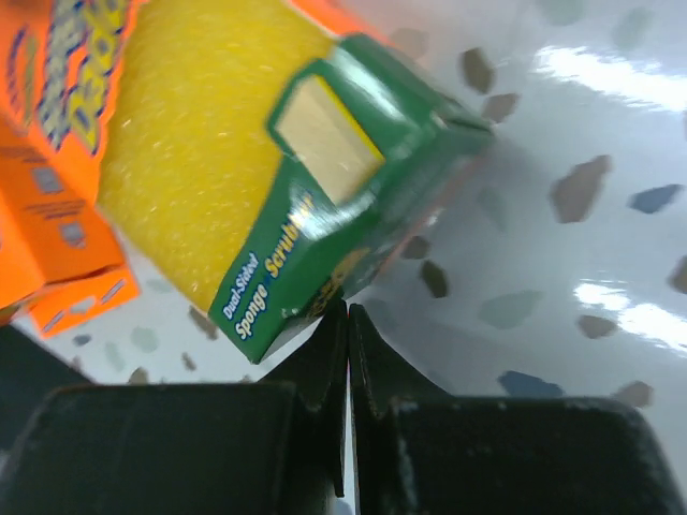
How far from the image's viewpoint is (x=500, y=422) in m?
0.032

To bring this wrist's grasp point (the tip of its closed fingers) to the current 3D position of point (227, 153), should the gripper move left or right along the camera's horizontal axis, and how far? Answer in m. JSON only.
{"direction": "left", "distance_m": 0.026}

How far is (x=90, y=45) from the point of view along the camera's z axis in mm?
101

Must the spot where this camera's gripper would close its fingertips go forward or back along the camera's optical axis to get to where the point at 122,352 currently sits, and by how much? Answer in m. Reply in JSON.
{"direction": "forward", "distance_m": 0.079}

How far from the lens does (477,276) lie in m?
0.139

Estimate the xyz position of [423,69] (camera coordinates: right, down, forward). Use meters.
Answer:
(0.022, -0.061, 0.131)

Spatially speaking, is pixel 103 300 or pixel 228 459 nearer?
pixel 228 459

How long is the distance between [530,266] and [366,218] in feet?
0.246

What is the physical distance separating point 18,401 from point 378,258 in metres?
0.307

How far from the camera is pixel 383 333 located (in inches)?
6.26

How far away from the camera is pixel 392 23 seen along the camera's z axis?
131mm

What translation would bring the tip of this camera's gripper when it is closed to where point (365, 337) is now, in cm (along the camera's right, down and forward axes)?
(0.5, 0.1, -4.1)

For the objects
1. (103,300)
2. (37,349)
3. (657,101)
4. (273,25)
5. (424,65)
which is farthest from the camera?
(37,349)

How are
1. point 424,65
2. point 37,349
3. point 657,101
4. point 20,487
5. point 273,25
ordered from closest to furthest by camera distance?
point 20,487, point 273,25, point 657,101, point 424,65, point 37,349

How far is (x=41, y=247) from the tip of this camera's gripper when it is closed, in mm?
135

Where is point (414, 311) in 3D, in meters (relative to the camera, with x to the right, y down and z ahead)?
(0.022, 0.017, 0.152)

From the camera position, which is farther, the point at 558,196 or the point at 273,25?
the point at 558,196

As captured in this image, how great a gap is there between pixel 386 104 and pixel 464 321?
92 mm

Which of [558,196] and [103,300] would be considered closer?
[558,196]

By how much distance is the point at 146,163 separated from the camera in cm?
10.1

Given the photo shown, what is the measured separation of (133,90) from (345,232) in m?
0.062

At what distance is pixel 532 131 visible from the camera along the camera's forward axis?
12.3 cm

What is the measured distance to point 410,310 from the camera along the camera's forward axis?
0.152m

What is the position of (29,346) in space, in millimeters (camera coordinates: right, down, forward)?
(-205, 52, 265)

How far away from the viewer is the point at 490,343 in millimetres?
143

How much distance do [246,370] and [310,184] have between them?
0.135 metres

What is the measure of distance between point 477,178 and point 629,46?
0.165ft
